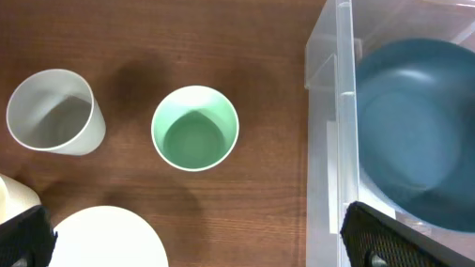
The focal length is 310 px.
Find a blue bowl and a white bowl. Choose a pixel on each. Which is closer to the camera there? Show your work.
Blue bowl: at (426, 131), depth ≈ 35.7 cm
White bowl: at (102, 245), depth ≈ 30.7 cm
Comparison: 30.7 < 35.7
Closer to the camera: white bowl
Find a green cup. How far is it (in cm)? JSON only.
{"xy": [194, 128], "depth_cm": 34.9}
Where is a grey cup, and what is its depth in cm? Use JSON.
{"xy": [55, 113], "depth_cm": 33.6}
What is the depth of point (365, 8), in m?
0.33
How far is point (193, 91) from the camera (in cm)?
28.5
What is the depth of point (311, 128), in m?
0.35
